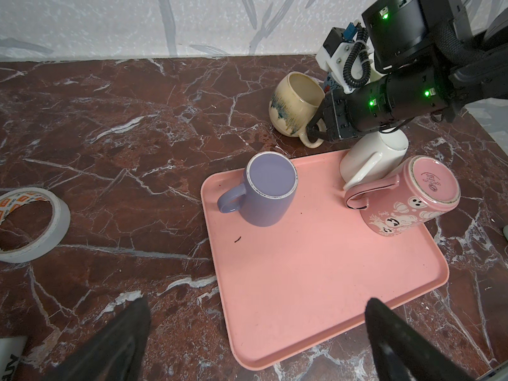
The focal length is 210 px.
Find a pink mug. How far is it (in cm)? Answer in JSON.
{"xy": [402, 200], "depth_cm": 30.9}
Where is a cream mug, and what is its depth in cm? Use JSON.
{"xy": [294, 102], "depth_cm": 37.3}
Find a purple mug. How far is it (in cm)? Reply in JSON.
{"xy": [262, 197], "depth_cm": 28.3}
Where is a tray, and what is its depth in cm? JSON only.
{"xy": [302, 271], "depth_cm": 33.2}
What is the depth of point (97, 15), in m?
0.433
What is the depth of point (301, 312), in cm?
30.7
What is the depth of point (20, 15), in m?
0.400
